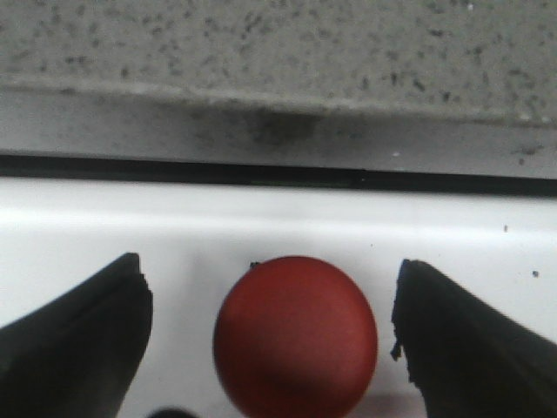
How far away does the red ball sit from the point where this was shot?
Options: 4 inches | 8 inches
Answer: 4 inches
